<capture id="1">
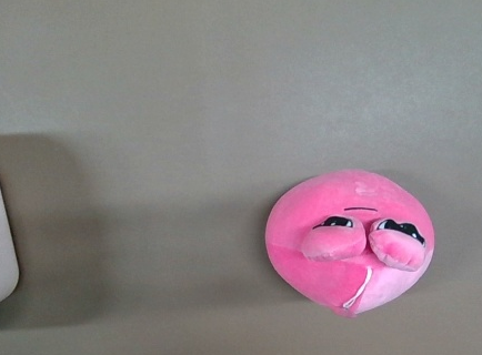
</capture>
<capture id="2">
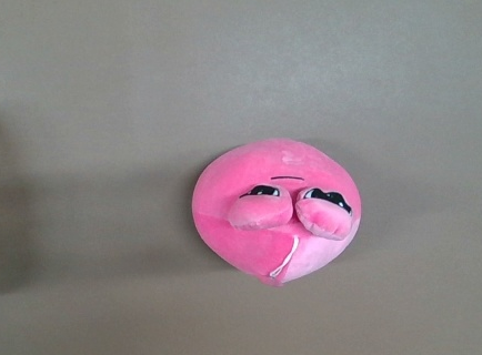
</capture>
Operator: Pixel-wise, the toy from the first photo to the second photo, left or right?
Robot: left
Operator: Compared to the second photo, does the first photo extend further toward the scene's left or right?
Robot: left
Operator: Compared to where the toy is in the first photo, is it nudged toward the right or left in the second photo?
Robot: left
